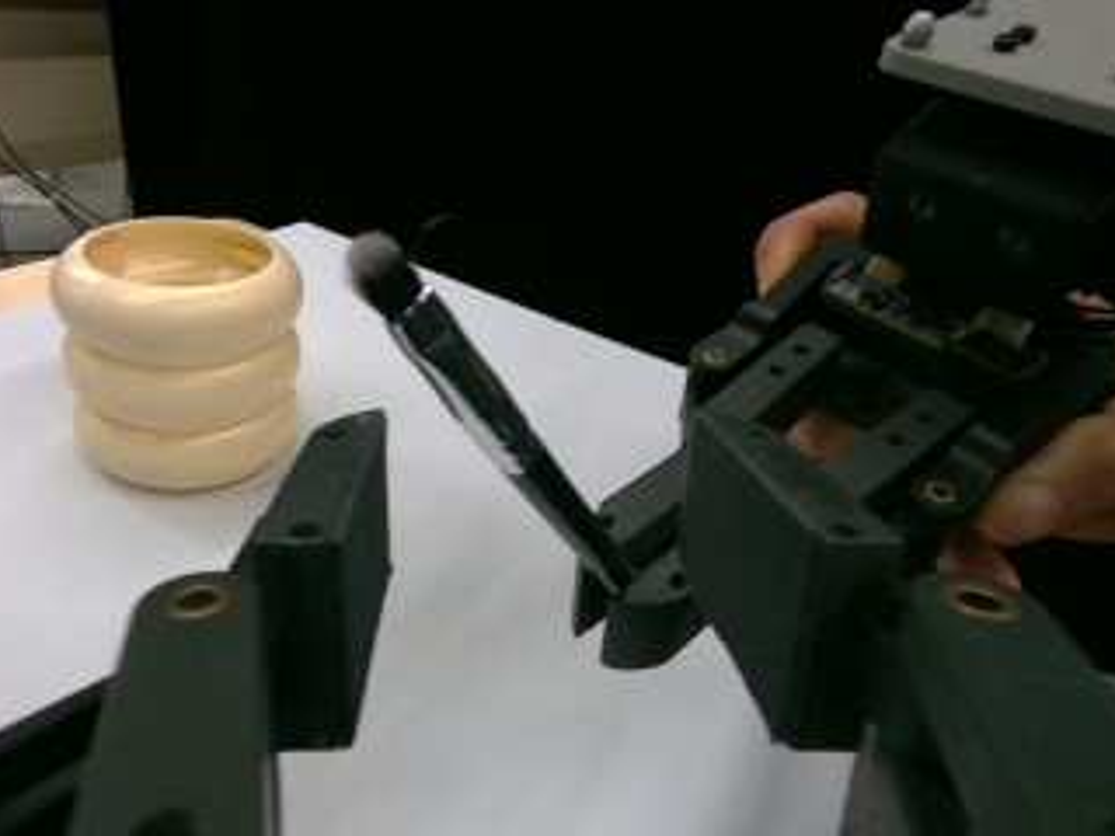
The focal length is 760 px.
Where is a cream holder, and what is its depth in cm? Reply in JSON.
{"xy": [203, 409], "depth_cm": 31.7}
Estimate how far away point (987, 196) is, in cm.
14.7
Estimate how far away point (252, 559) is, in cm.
7.3
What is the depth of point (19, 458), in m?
0.35
